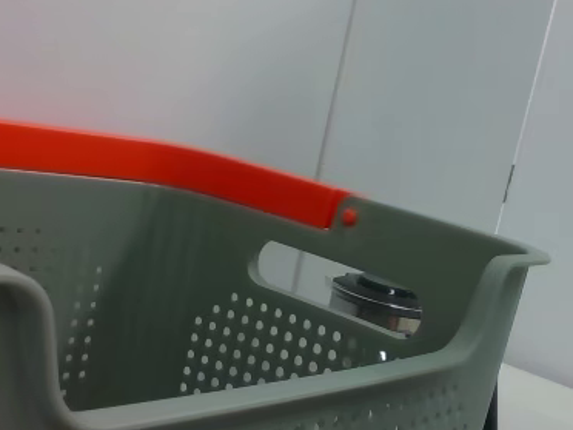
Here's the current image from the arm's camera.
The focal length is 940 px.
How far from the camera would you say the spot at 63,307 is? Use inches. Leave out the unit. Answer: 20.4
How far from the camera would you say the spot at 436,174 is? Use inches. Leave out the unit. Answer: 34.3
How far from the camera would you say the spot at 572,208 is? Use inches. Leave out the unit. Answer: 38.0
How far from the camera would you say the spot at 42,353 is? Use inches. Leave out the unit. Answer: 7.7
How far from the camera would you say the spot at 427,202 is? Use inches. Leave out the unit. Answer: 34.3
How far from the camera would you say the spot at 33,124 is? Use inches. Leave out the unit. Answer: 19.2
